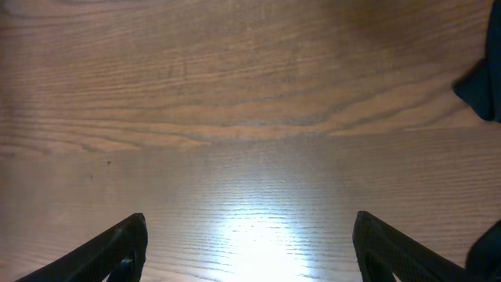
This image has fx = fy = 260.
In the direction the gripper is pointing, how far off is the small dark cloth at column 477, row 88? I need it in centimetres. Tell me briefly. Approximately 16.5 centimeters.
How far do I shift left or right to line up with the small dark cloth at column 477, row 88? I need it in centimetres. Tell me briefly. 21.5 centimeters to the right, roughly.
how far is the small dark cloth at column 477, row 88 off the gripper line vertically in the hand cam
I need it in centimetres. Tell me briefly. Looks like 1.6 centimeters up.
